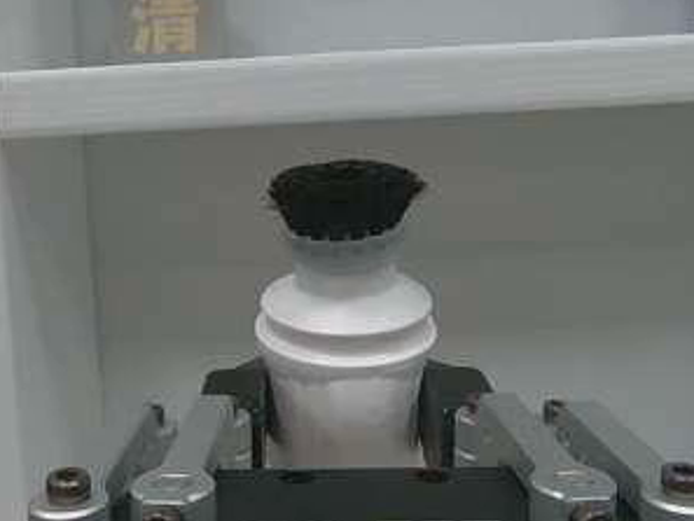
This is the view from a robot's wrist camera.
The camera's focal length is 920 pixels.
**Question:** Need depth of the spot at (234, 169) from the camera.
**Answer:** I'd estimate 0.309 m.

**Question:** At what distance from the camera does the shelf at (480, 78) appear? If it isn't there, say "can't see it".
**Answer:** About 0.230 m.

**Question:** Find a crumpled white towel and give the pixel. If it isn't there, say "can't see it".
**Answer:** can't see it

